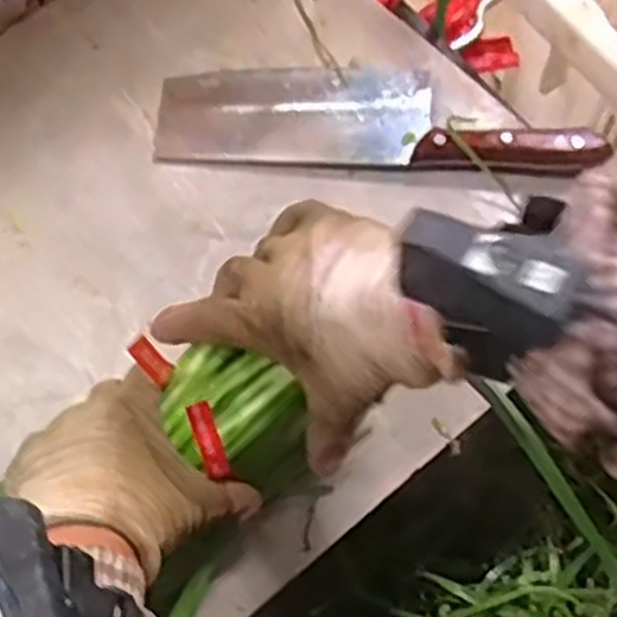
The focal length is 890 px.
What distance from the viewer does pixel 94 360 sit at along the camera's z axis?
535 millimetres

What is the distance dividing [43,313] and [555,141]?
0.339 meters

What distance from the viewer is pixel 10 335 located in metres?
0.540

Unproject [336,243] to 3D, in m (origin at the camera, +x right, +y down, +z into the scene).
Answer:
(0.013, -0.029, 0.435)

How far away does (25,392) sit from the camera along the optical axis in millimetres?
522

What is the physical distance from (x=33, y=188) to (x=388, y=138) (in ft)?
0.760

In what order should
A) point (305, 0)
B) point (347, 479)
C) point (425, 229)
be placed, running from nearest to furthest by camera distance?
point (425, 229) → point (347, 479) → point (305, 0)

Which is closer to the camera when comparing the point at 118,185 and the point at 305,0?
the point at 118,185

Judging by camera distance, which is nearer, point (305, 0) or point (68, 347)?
point (68, 347)

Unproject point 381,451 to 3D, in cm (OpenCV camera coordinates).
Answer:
(4.2, 8.3, 50.9)

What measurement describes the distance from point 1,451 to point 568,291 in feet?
1.106

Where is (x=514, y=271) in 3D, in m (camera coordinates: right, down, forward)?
(0.075, -0.012, 0.329)

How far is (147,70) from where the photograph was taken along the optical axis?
63.8 centimetres

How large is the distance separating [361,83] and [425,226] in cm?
30.5

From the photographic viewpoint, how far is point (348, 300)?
40.8 centimetres

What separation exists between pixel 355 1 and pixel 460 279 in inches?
15.21

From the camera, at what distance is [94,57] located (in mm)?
639

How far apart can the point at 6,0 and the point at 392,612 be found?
525 mm

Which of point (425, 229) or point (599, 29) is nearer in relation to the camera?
point (425, 229)

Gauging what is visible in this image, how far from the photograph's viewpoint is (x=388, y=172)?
59.0cm

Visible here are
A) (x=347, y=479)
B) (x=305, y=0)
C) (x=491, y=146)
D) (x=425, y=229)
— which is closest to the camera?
(x=425, y=229)

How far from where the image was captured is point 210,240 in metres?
0.570

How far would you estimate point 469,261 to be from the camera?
33.3 centimetres
